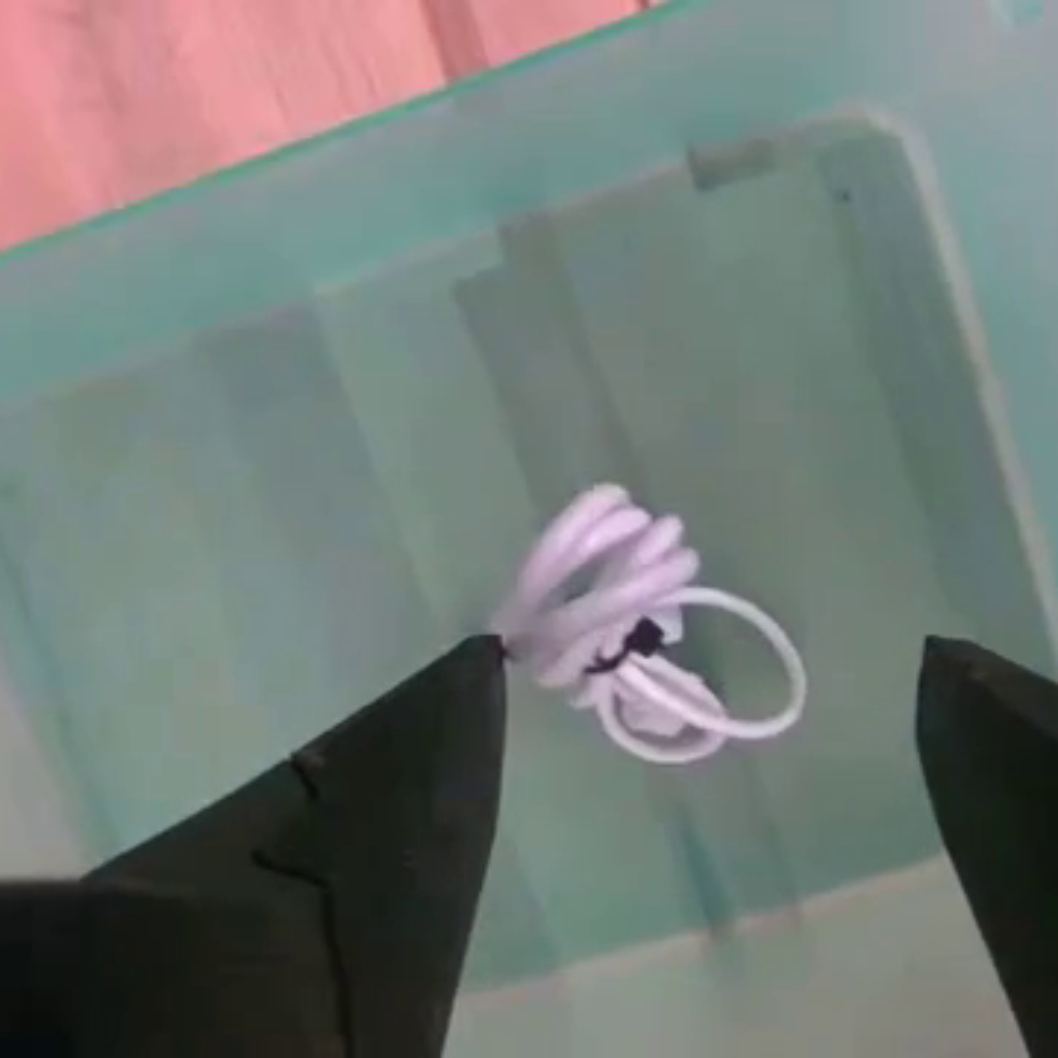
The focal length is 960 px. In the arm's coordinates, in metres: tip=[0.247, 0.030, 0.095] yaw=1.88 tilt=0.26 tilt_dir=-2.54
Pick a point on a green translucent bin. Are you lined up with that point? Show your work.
Green translucent bin: at (136, 483)
Going straight down, the gripper lands at: (724, 553)
Error right in the image ≈ -0.135 m
Error up in the image ≈ 0.016 m
Image right, in the arm's axes = (cos(yaw), sin(yaw)) = (cos(1.88), sin(1.88)) = (-0.304, 0.953)
Image up, in the arm's axes = (-sin(yaw), cos(yaw)) = (-0.953, -0.304)
Move = error right × image right + error up × image up = -0.135 × (-0.304, 0.953) + 0.016 × (-0.953, -0.304) = (0.026, -0.134) m
New position = tip + move = (0.247, 0.030) + (0.026, -0.134) = (0.273, -0.104) m
Distance to move = √(0.026² + (-0.134)²) = 0.136 m
Lined up (within 0.02 m)? 0.136 ≥ 0.02, so no
